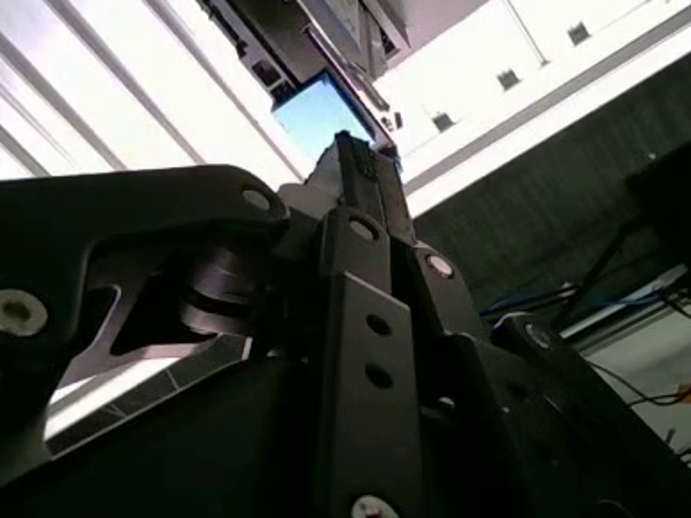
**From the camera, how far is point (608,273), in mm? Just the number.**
1411

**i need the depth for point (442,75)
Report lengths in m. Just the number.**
0.364

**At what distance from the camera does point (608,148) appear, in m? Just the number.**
1.282

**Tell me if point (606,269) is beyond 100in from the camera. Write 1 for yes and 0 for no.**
0

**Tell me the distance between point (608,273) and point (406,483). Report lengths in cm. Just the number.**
143.1

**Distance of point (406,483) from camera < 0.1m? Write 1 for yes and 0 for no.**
1

